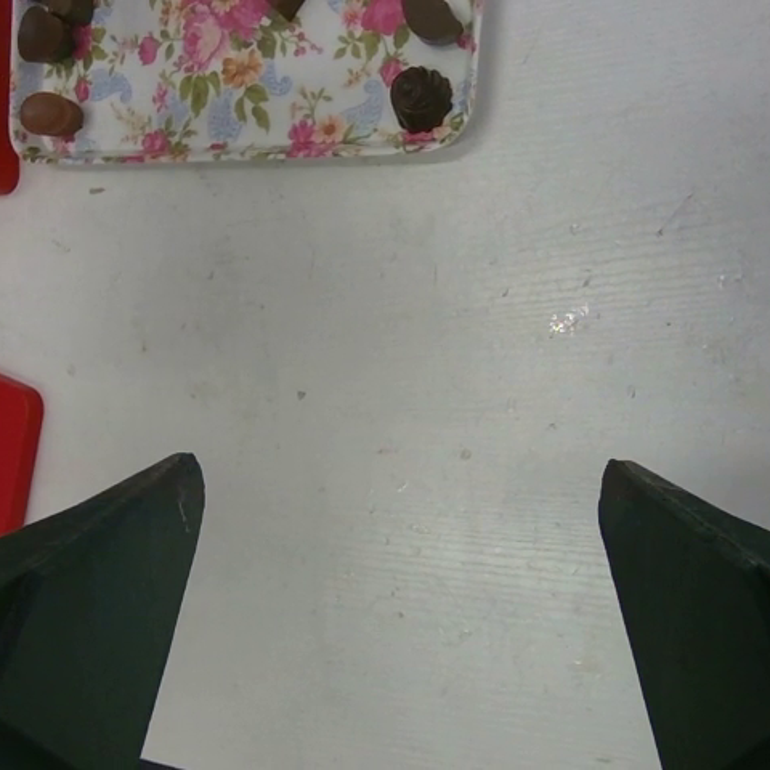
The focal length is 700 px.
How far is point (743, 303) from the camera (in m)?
0.281
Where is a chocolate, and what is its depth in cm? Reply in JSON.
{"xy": [421, 89], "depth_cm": 31.3}
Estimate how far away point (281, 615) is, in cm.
37.7
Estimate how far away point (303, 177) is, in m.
0.359
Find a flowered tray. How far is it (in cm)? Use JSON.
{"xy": [204, 81], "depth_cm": 37.5}
